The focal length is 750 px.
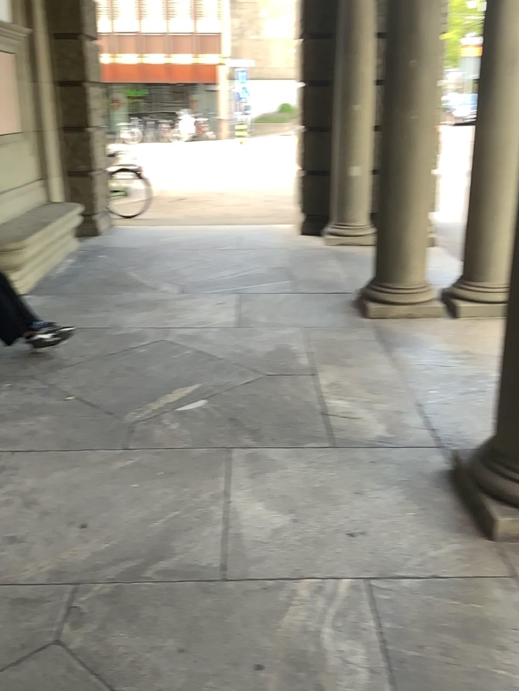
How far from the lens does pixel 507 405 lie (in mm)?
2814

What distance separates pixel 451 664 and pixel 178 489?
1.36 m

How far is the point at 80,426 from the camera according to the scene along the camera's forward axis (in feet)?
12.3

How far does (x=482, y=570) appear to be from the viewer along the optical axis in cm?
261

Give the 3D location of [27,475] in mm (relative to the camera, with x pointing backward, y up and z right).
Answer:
(-3269, -563, -1002)

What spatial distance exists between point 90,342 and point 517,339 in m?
3.02

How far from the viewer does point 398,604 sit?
2434mm

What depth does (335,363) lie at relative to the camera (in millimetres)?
4597

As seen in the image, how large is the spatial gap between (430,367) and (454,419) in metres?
0.78

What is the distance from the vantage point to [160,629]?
2320mm

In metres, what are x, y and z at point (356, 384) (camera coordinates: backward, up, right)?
(-4.28, -0.22, 0.56)

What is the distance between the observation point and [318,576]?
2578 mm

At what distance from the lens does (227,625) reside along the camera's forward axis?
2335 millimetres

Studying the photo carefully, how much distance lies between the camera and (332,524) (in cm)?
289

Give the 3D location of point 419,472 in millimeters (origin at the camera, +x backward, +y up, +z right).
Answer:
(-3297, -558, 706)

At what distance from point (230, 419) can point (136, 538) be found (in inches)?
43.4
